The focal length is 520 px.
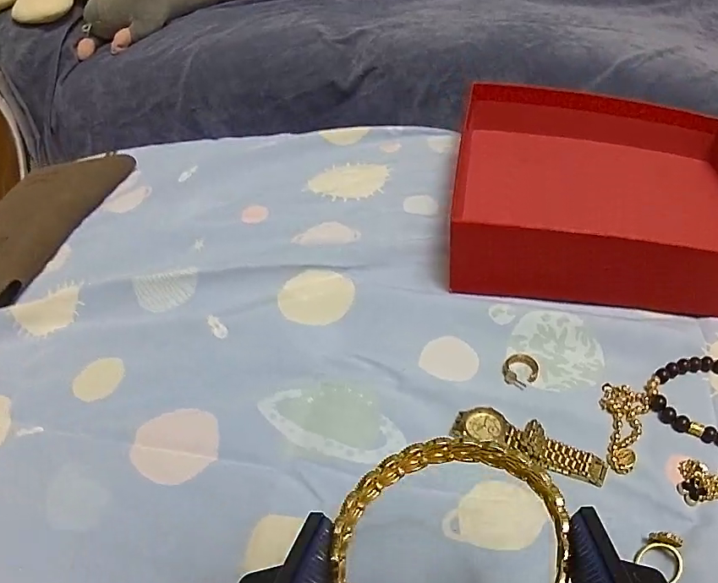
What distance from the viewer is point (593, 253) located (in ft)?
0.837

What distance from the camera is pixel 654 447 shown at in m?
0.206

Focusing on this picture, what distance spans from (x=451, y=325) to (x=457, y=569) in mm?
132

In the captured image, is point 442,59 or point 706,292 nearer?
point 706,292

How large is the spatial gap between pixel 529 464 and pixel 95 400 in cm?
23.7

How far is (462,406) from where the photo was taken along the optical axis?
234mm

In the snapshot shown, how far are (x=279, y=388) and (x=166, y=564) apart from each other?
10.1 cm

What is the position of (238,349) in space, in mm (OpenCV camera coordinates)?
(-66, 29, 277)

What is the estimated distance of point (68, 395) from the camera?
0.268 m

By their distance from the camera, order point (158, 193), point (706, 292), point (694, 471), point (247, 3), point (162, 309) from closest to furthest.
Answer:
point (694, 471), point (706, 292), point (162, 309), point (158, 193), point (247, 3)

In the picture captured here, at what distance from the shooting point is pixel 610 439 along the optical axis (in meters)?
0.212

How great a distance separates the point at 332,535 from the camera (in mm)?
110

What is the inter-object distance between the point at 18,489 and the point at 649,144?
1.796 ft

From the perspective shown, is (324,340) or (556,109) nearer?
(324,340)

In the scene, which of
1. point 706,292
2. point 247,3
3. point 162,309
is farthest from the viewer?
point 247,3

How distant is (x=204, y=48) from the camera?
2.917 ft

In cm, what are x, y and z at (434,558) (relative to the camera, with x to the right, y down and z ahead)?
(2.7, 10.2, 18.1)

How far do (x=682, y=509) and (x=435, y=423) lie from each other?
11.9 cm

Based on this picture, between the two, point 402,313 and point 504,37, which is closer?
point 402,313

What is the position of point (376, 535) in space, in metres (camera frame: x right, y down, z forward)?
(0.005, 0.095, 0.191)

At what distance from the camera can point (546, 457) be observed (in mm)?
208

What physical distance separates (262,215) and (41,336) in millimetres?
177

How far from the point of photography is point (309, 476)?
0.703ft
